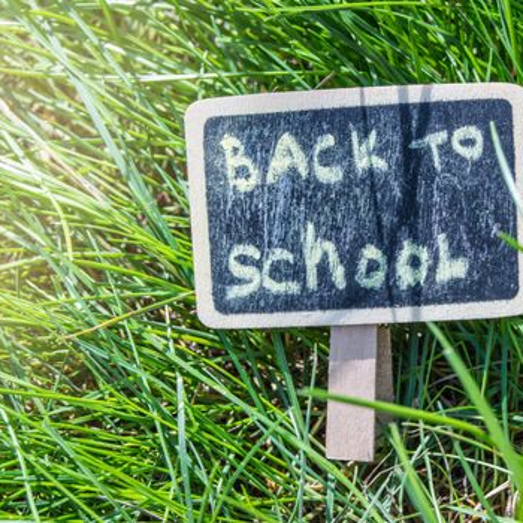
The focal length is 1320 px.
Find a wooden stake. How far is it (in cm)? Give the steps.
Location: (357, 381)
Opposite edges: (348, 459), (365, 326)
Size in the image = √((365 − 348)² + (459 − 326)²) = 134 px
Physical size ≈ 2.9 cm
Depth = focal length × physical size / size in the image = 1320 × 2.9 / 134 = 28.6 cm
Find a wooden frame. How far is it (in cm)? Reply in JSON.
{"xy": [356, 99], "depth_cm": 28.7}
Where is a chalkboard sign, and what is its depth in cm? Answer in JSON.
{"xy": [359, 206], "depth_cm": 28.6}
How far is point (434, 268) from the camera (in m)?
0.283
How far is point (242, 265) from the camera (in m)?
0.288
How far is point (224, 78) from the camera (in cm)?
31.0
